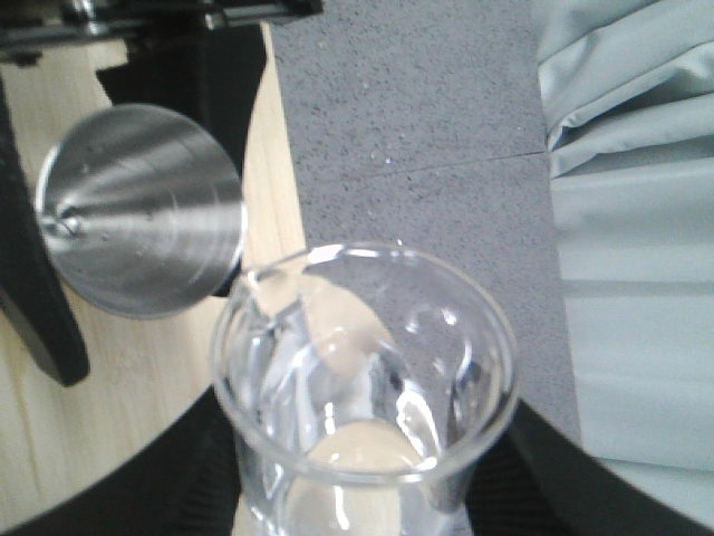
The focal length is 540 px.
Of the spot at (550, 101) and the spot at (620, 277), the spot at (550, 101) is lower.
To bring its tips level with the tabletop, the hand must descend 16 centimeters.
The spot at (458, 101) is 0 centimeters above the tabletop.
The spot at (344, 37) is 0 centimeters above the tabletop.
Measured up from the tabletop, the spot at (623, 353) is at 5 centimeters.
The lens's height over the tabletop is 24 centimeters.
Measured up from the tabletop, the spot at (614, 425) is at 3 centimeters.
